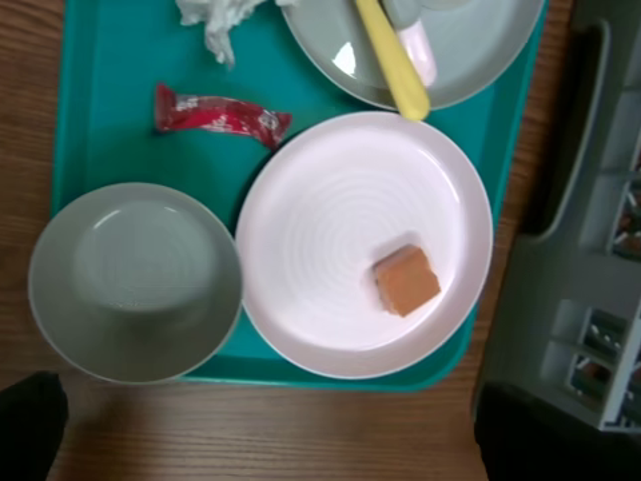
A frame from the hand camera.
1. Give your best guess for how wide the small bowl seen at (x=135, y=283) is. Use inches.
Approximately 4.7in.
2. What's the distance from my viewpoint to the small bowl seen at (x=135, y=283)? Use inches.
Approximately 11.5in.
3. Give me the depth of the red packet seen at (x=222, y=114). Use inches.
Approximately 10.9in.
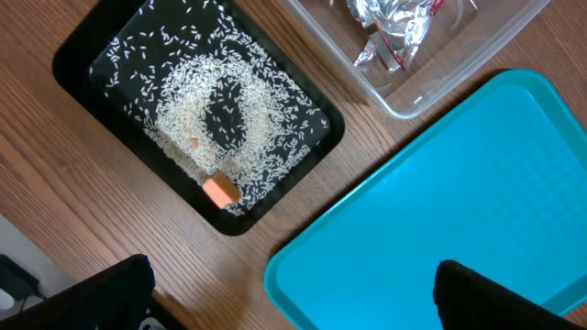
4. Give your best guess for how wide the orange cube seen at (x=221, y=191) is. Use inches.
Approximately 1.5in.
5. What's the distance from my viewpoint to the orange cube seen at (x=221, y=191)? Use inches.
Approximately 12.7in.
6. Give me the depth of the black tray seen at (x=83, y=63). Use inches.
Approximately 12.8in.
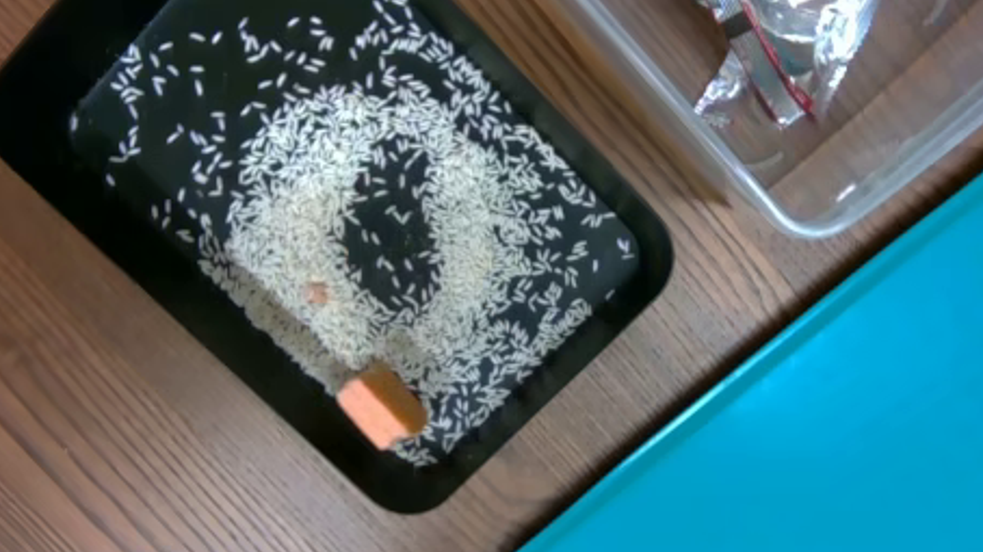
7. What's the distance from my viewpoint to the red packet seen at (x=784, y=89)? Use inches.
Approximately 12.6in.
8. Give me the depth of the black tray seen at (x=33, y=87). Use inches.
Approximately 12.2in.
